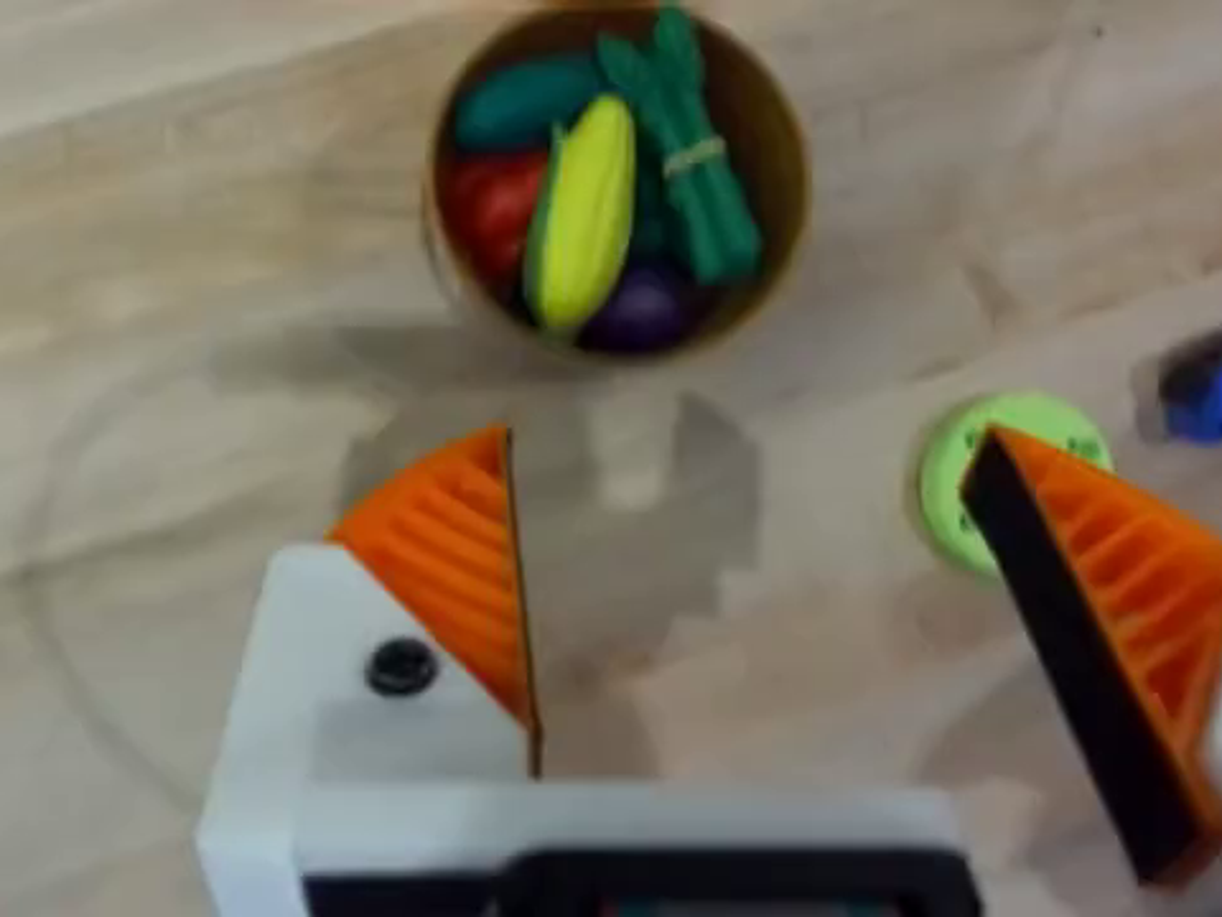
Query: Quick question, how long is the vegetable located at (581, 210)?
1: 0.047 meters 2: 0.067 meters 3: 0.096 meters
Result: 3: 0.096 meters
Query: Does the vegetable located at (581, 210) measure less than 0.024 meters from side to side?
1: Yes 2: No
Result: 2: No
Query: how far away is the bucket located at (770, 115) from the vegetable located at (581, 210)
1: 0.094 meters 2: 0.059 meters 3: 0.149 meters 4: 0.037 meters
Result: 1: 0.094 meters
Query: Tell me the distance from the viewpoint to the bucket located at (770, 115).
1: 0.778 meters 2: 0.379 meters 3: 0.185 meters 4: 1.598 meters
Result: 2: 0.379 meters
